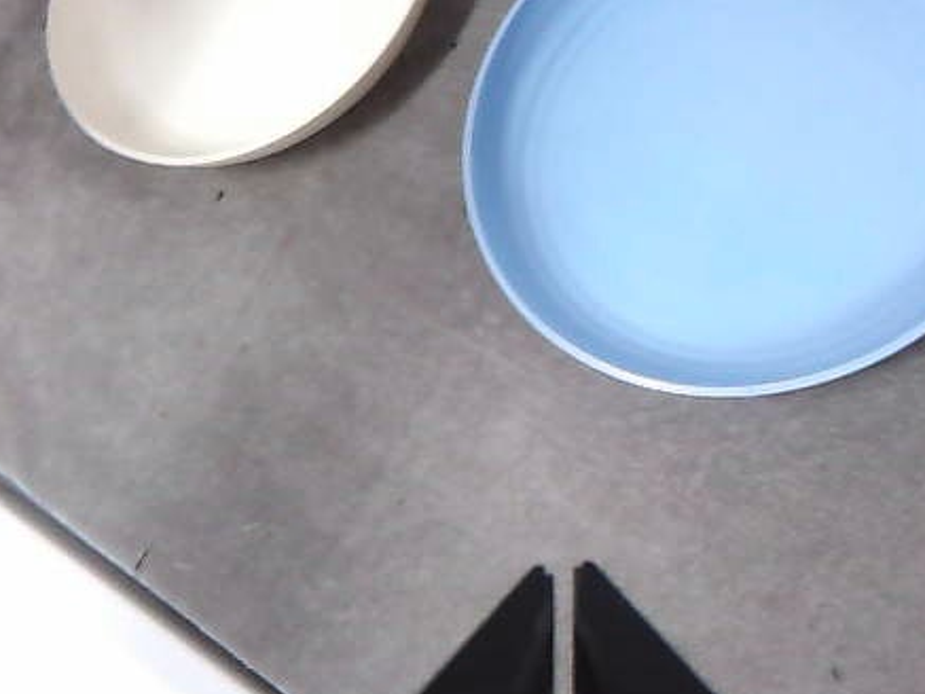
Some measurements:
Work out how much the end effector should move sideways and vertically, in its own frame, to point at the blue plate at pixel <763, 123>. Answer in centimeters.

It's 7.3 cm right and 3.0 cm up.

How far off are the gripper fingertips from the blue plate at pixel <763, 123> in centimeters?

That's about 26.1 cm.

